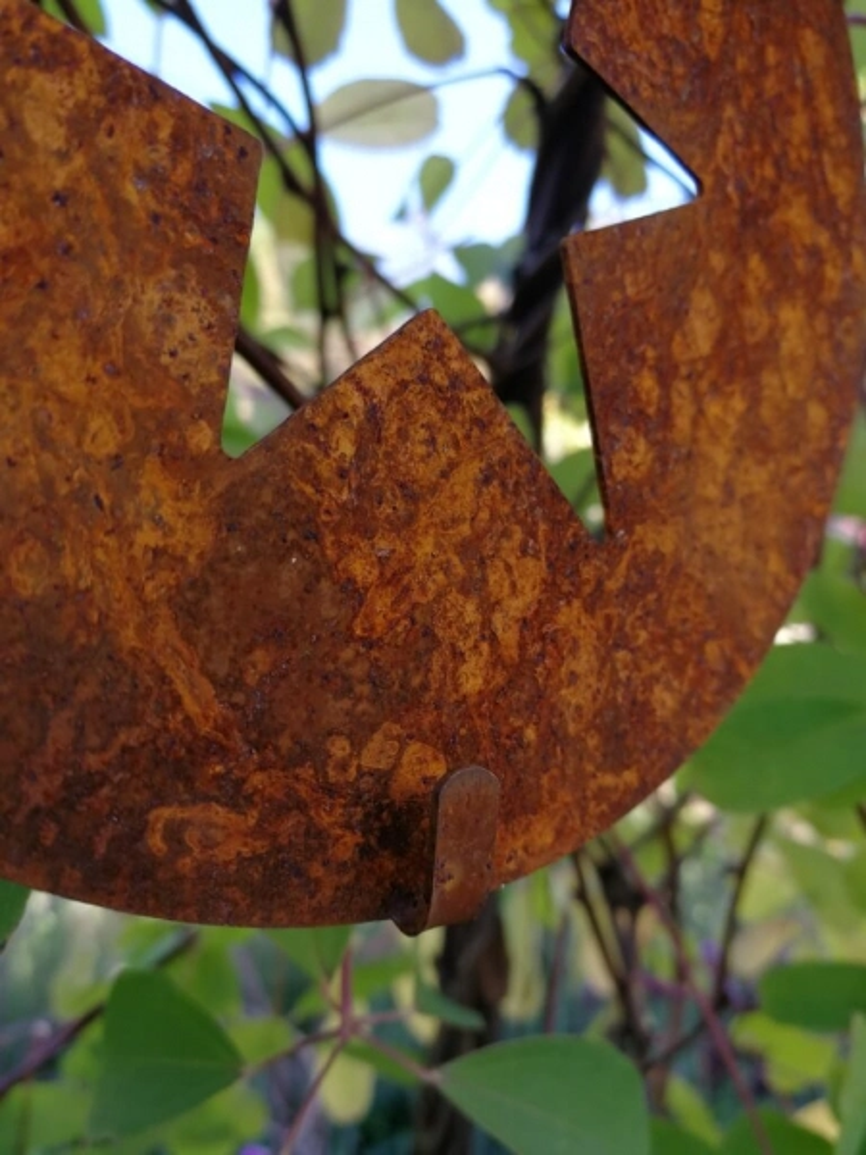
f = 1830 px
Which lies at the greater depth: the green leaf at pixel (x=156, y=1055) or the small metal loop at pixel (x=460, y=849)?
Looking at the green leaf at pixel (x=156, y=1055) and the small metal loop at pixel (x=460, y=849), the one further back is the green leaf.
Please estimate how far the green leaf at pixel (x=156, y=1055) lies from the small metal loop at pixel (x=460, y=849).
The direct distance between the green leaf at pixel (x=156, y=1055) and the small metal loop at pixel (x=460, y=849) works out to 12.9cm.
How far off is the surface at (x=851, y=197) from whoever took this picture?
The z-distance from the camera to the surface at (x=851, y=197) is 30.0cm.
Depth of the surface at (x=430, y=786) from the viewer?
Looking through the camera, the surface at (x=430, y=786) is about 26.3cm away.
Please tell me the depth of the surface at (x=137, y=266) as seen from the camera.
Looking through the camera, the surface at (x=137, y=266) is about 24.8cm away.
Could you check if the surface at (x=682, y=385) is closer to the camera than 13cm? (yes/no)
No.
